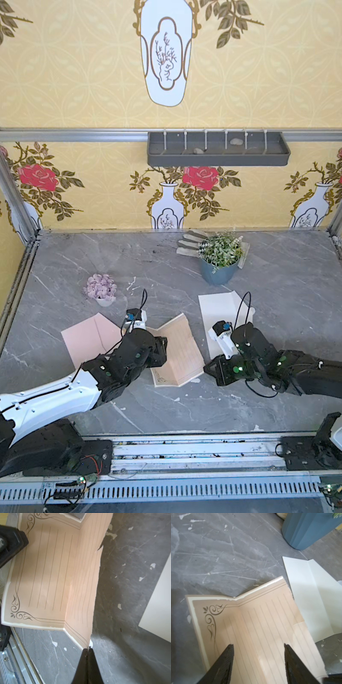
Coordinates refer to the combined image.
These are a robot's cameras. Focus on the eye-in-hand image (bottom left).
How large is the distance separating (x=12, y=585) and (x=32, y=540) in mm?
57

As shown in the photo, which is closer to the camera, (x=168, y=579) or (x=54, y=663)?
(x=168, y=579)

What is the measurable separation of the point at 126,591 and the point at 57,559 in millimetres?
100

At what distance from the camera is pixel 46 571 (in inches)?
5.07

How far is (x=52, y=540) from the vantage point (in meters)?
0.130

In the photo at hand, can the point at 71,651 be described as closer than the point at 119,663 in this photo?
No

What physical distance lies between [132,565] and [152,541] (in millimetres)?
30

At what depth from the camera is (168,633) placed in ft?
0.305

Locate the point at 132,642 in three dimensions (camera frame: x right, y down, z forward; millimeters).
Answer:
(54, 47, 109)

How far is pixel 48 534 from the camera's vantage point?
0.127m

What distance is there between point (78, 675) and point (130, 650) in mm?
73

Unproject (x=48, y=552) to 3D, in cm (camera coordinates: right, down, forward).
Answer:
(-4.9, -5.7, 12.9)

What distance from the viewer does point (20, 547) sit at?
0.100m

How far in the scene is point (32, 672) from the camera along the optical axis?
19.9cm

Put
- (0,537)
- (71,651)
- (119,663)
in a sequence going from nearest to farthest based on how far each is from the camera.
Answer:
(0,537), (119,663), (71,651)

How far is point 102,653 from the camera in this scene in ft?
0.415

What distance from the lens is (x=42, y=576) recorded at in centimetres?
12.7
